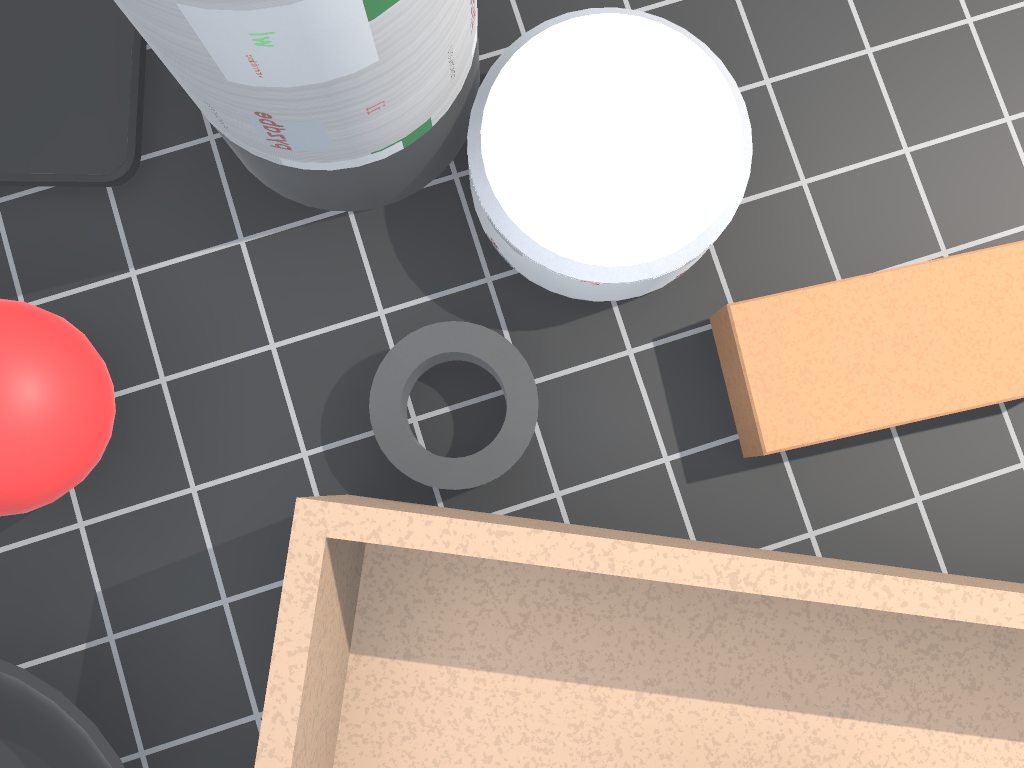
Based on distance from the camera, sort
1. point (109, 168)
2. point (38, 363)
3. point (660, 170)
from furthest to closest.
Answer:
point (109, 168) > point (660, 170) > point (38, 363)

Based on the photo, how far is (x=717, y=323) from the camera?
292 millimetres

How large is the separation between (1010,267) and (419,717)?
0.23 m

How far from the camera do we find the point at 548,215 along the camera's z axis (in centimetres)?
26.8

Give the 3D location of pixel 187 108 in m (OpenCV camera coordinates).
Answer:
(-0.107, -0.091, 0.306)

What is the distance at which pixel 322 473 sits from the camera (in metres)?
0.29

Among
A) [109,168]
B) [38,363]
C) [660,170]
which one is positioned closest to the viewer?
[38,363]

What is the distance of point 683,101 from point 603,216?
1.67 inches

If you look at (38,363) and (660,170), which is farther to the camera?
(660,170)

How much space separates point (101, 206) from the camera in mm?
302

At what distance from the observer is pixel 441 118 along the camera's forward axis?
267mm

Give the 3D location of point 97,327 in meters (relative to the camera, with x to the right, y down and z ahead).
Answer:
(-0.133, -0.018, 0.298)

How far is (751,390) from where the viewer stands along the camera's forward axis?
0.900 ft

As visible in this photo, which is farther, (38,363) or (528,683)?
(528,683)

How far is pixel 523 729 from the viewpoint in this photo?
28.3 centimetres

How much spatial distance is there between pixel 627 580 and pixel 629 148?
13.1cm

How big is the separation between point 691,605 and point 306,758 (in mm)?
124

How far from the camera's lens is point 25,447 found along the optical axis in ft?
0.80

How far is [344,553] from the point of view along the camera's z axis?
24.9 centimetres

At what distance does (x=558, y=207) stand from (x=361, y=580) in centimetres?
12.9

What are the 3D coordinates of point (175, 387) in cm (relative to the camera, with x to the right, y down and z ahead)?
(-10.8, 0.1, 29.6)
